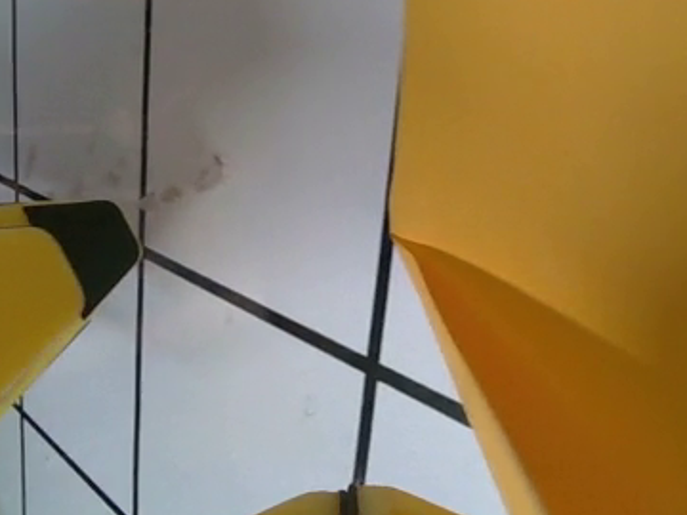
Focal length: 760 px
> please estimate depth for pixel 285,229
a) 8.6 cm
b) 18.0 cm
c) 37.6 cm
b) 18.0 cm
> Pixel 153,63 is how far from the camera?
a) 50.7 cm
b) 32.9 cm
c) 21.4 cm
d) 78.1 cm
c) 21.4 cm
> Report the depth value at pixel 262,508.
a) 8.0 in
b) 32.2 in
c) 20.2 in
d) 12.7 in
a) 8.0 in
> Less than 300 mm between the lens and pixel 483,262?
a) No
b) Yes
b) Yes
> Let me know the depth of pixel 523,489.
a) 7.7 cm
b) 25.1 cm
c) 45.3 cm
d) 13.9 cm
d) 13.9 cm
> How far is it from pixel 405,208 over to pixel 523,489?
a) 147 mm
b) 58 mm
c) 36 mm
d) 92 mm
b) 58 mm
